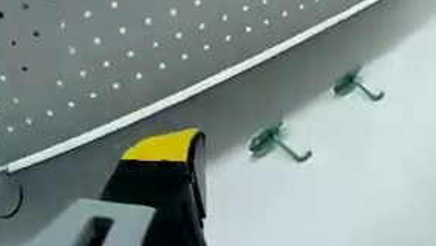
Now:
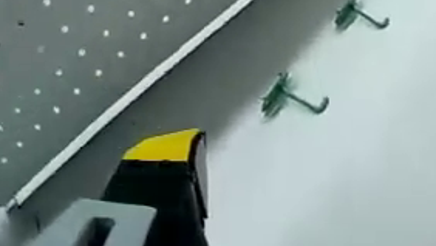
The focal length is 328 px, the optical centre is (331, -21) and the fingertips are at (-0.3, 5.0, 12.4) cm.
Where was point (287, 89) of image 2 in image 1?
[277, 136]
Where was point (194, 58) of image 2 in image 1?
[201, 97]
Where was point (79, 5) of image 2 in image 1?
[113, 25]
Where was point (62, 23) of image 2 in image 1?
[95, 35]
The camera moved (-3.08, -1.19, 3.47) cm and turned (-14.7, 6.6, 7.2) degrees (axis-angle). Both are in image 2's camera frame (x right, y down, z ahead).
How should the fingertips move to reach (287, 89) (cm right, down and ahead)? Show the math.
Same point in image 1: (277, 136)
Lens distortion: too large to triangulate
Depth by eye ~ 25.6 cm
Right of the camera ~ -3.7 cm
Down from the camera ~ 8.9 cm
Offset = (right, down, depth) - fingertips = (-3.7, 8.9, 25.6) - (-0.3, 5.0, 12.4) = (-3.4, 3.9, 13.2) cm
Between the fingers? no
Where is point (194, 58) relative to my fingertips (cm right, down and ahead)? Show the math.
Same point in image 1: (201, 97)
Lens distortion: too large to triangulate
Depth by eye ~ 28.1 cm
Right of the camera ~ -12.9 cm
Down from the camera ~ 7.3 cm
Offset = (right, down, depth) - fingertips = (-12.9, 7.3, 28.1) - (-0.3, 5.0, 12.4) = (-12.6, 2.3, 15.7) cm
Between the fingers? no
